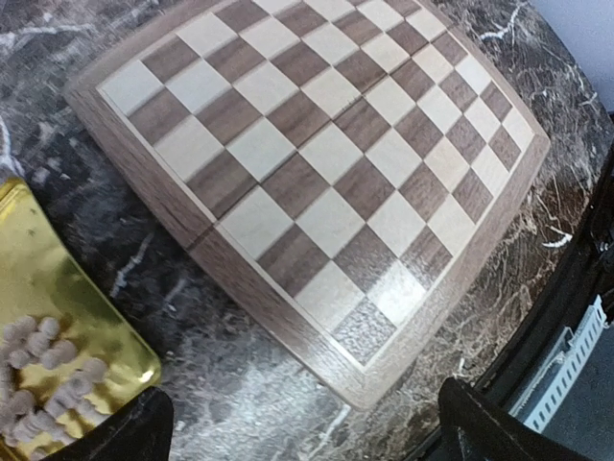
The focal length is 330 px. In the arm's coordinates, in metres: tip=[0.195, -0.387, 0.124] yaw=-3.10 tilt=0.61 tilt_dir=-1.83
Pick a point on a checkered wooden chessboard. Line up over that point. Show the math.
Checkered wooden chessboard: at (343, 141)
Spot straight below the gripper: (270, 346)
Offset right in the image ≈ 0.041 m
Offset up in the image ≈ 0.123 m
Image right, in the arm's axes = (cos(yaw), sin(yaw)) = (cos(-3.10), sin(-3.10)) = (-0.999, -0.042)
Image up, in the arm's axes = (-sin(yaw), cos(yaw)) = (0.042, -0.999)
Move = offset right × image right + offset up × image up = 0.041 × (-0.999, -0.042) + 0.123 × (0.042, -0.999) = (-0.036, -0.125) m
Goal = tip + move = (0.195, -0.387) + (-0.036, -0.125) = (0.159, -0.512) m
Distance to move = √((-0.036)² + (-0.125)²) = 0.130 m
Lined up before the move (within 0.02 m)? 0.130 ≥ 0.02, so no
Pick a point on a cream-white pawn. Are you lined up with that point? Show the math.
Cream-white pawn: at (62, 352)
Spot straight below the gripper: (270, 346)
Offset right in the image ≈ -0.135 m
Offset up in the image ≈ -0.008 m
Image right, in the arm's axes = (cos(yaw), sin(yaw)) = (cos(-3.10), sin(-3.10)) = (-0.999, -0.042)
Image up, in the arm's axes = (-sin(yaw), cos(yaw)) = (0.042, -0.999)
Move = offset right × image right + offset up × image up = -0.135 × (-0.999, -0.042) + (-0.008) × (0.042, -0.999) = (0.135, 0.014) m
Goal = tip + move = (0.195, -0.387) + (0.135, 0.014) = (0.330, -0.373) m
Distance to move = √(0.135² + 0.014²) = 0.136 m
Lined up (within 0.02 m)? 0.136 ≥ 0.02, so no
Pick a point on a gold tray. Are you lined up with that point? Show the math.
Gold tray: at (43, 282)
Spot straight below the gripper: (270, 346)
Offset right in the image ≈ -0.154 m
Offset up in the image ≈ 0.035 m
Image right, in the arm's axes = (cos(yaw), sin(yaw)) = (cos(-3.10), sin(-3.10)) = (-0.999, -0.042)
Image up, in the arm's axes = (-sin(yaw), cos(yaw)) = (0.042, -0.999)
Move = offset right × image right + offset up × image up = -0.154 × (-0.999, -0.042) + 0.035 × (0.042, -0.999) = (0.155, -0.028) m
Goal = tip + move = (0.195, -0.387) + (0.155, -0.028) = (0.350, -0.415) m
Distance to move = √(0.155² + (-0.028)²) = 0.158 m
Lined up (within 0.02 m)? 0.158 ≥ 0.02, so no
